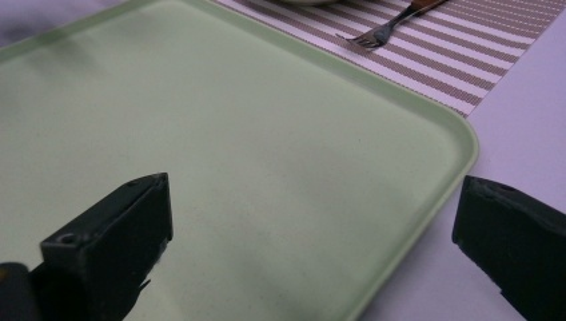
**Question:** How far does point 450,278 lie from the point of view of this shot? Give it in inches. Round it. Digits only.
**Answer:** 5

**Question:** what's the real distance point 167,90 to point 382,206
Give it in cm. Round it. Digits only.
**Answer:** 19

